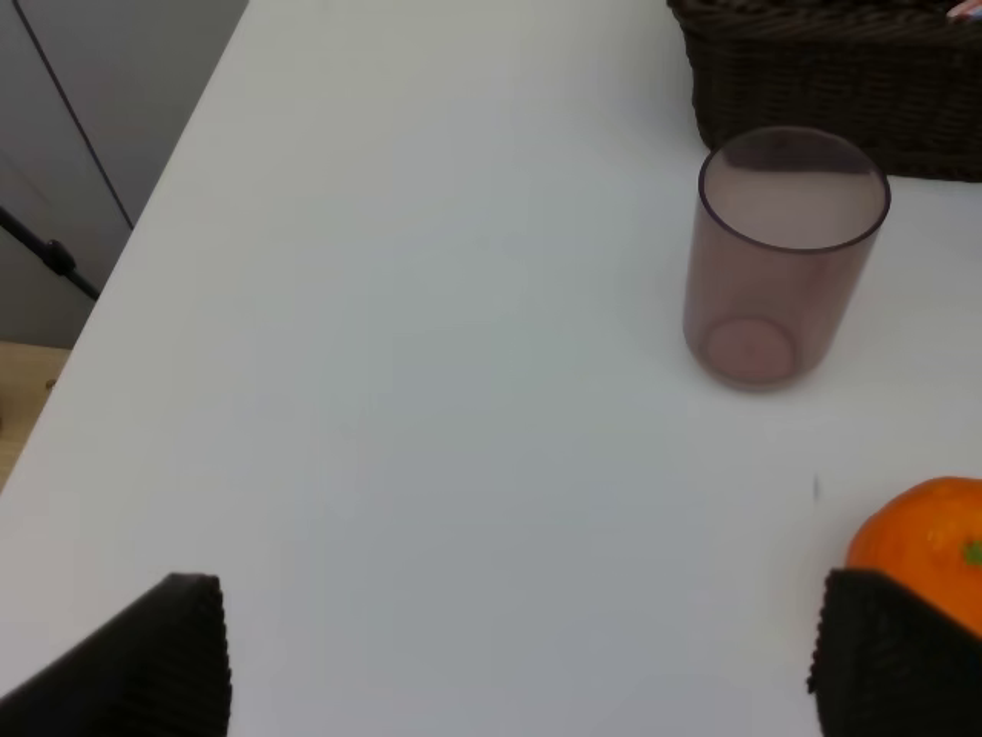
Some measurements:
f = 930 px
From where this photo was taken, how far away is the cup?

36.6 cm.

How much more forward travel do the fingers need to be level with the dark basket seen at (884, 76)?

30.0 cm.

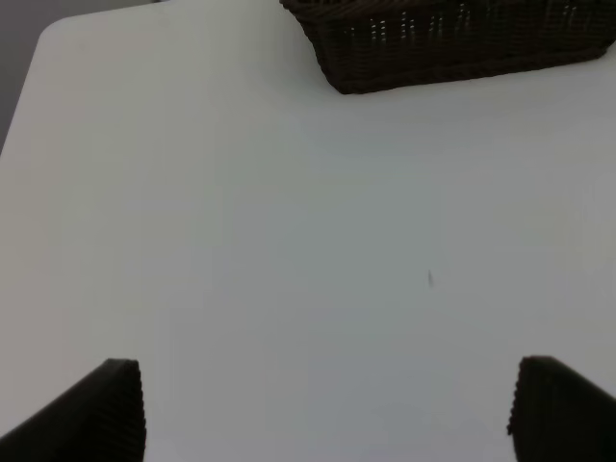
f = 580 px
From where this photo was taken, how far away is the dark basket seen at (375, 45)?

44.8 cm.

